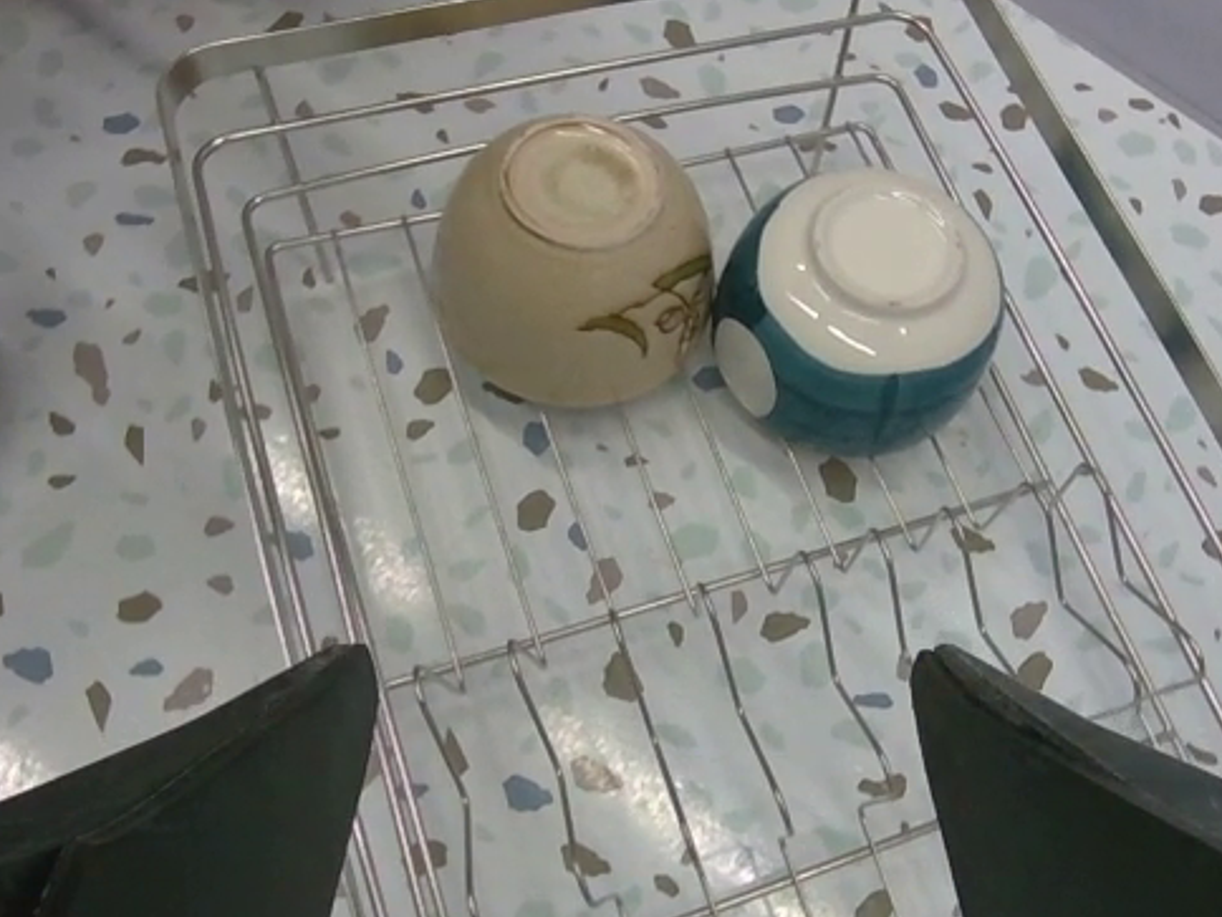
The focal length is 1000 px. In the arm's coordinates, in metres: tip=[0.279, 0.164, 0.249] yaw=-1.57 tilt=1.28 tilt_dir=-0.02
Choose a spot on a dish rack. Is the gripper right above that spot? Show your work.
Dish rack: pixel (647, 898)
Spot straight below the gripper: (584, 843)
Error right in the image ≈ 0.023 m
Error up in the image ≈ -0.019 m
Image right, in the arm's axes = (cos(yaw), sin(yaw)) = (cos(-1.57), sin(-1.57)) = (0.001, -1.000)
Image up, in the arm's axes = (-sin(yaw), cos(yaw)) = (1.000, 0.001)
Move = error right · image right + error up · image up = 0.023 · (0.001, -1.000) + (-0.019) · (1.000, 0.001) = (-0.019, -0.023) m
New position = tip + move = (0.279, 0.164) + (-0.019, -0.023) = (0.260, 0.141) m
Distance to move = √((-0.019)² + (-0.023)²) = 0.030 m
Lined up (within 0.02 m)? 0.030 ≥ 0.02, so no
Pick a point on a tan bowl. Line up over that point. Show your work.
Tan bowl: pixel (574, 253)
Spot straight below the gripper: (584, 843)
Error right in the image ≈ -0.013 m
Error up in the image ≈ 0.188 m
Image right, in the arm's axes = (cos(yaw), sin(yaw)) = (cos(-1.57), sin(-1.57)) = (0.001, -1.000)
Image up, in the arm's axes = (-sin(yaw), cos(yaw)) = (1.000, 0.001)
Move = error right · image right + error up · image up = -0.013 · (0.001, -1.000) + 0.188 · (1.000, 0.001) = (0.188, 0.013) m
New position = tip + move = (0.279, 0.164) + (0.188, 0.013) = (0.467, 0.177) m
Distance to move = √(0.188² + 0.013²) = 0.188 m
Lined up before the move (within 0.02 m)? 0.188 ≥ 0.02, so no
